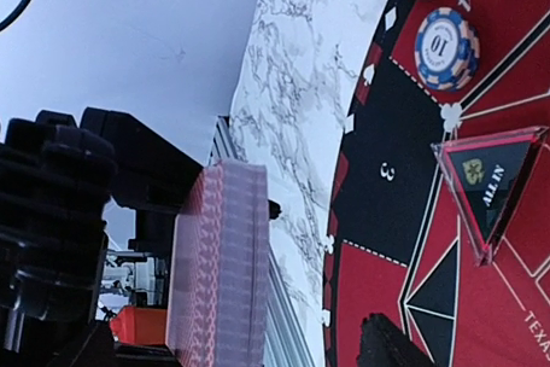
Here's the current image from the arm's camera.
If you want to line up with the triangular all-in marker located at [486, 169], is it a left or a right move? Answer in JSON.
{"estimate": "right"}
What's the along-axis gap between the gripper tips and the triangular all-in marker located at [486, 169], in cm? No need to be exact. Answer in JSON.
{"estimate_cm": 8}
